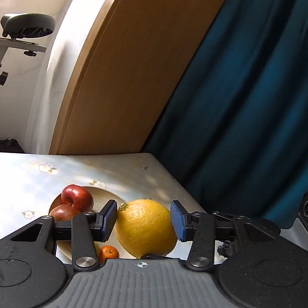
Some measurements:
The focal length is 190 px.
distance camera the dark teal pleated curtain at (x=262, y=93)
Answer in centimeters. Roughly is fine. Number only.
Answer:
49
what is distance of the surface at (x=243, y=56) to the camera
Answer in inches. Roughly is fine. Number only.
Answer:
20
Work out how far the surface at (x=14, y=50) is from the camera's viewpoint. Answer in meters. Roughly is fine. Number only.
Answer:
0.65
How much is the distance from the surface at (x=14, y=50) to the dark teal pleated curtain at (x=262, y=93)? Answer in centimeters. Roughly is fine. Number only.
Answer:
105
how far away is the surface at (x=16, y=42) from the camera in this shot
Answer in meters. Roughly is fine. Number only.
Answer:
0.46
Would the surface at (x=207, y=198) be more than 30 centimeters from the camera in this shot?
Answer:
Yep.
